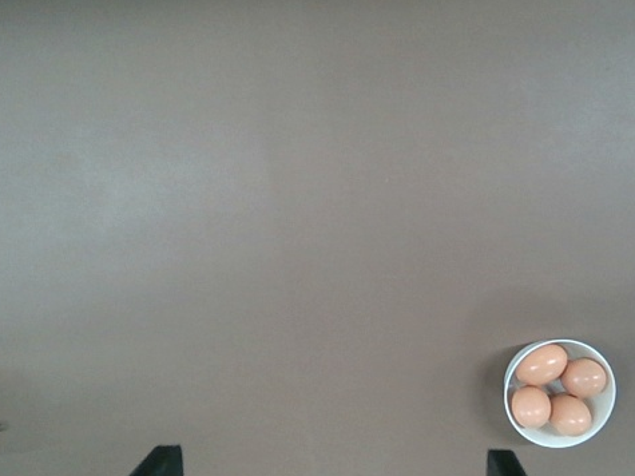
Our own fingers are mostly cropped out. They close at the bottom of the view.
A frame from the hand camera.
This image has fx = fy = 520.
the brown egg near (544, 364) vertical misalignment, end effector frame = 8.0 cm down
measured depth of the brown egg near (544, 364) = 54.1 cm
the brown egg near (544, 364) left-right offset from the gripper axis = 19.3 cm to the right
